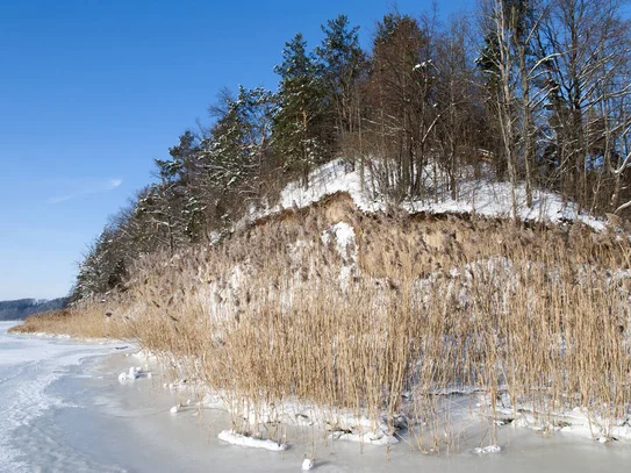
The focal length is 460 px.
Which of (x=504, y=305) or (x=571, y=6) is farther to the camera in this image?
(x=571, y=6)

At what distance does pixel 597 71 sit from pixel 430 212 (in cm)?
784

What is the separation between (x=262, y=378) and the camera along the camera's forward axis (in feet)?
13.9

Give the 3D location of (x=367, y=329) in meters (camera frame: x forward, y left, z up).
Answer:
(4.16, -0.47, -0.84)

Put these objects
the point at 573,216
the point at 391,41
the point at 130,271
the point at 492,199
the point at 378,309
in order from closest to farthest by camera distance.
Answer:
1. the point at 378,309
2. the point at 130,271
3. the point at 573,216
4. the point at 492,199
5. the point at 391,41

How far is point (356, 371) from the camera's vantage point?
405cm

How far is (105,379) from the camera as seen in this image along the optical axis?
6.83 meters

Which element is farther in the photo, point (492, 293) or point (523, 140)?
point (523, 140)

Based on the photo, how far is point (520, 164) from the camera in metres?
15.7

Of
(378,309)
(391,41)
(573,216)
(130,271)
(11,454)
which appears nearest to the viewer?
(11,454)

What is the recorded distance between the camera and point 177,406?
478cm

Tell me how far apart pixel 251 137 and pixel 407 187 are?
12956 millimetres

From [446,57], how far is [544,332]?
1469cm

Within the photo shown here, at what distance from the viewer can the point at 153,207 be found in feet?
102

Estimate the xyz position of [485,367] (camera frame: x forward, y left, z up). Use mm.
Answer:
(4388, -1625, -1258)

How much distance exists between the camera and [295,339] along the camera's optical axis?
4.38 meters

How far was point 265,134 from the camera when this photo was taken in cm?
2664

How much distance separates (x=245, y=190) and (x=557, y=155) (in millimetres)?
14738

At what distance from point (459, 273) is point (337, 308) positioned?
1658mm

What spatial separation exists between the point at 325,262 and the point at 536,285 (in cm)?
216

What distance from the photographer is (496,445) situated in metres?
3.43

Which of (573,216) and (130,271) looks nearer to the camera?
(130,271)

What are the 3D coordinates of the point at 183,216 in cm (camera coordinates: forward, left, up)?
(3012, 865, 129)
